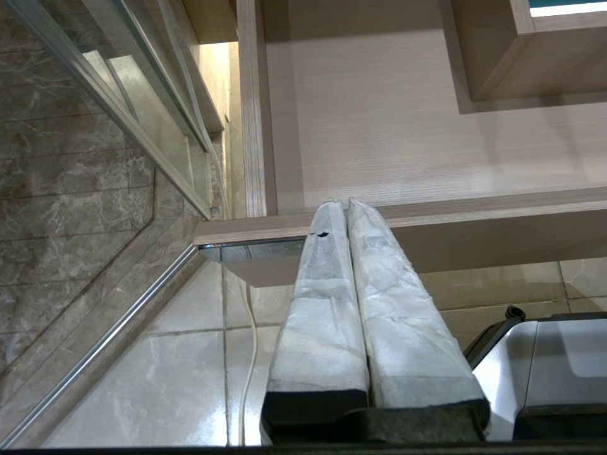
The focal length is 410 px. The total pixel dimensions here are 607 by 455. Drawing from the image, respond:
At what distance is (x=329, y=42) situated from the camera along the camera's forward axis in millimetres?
516

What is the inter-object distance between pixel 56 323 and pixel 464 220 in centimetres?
64.5

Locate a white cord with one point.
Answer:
(255, 350)

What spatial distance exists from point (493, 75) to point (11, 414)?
79.8 centimetres

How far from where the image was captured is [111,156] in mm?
734

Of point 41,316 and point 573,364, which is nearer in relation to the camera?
point 573,364

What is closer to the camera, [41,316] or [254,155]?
[254,155]

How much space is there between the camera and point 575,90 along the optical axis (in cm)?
48.9

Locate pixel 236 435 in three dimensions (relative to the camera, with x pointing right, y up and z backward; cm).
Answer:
(-10.3, -31.6, -62.1)

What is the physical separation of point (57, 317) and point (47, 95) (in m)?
0.415

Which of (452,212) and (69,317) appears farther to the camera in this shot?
(69,317)

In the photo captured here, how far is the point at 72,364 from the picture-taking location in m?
0.631

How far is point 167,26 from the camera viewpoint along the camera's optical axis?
482mm

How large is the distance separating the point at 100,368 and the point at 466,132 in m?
0.623

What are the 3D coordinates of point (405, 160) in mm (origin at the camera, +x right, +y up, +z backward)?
(119, 78, -478)

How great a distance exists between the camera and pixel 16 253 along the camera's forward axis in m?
0.683

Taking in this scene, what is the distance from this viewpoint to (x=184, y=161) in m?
0.597

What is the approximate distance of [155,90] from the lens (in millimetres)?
494
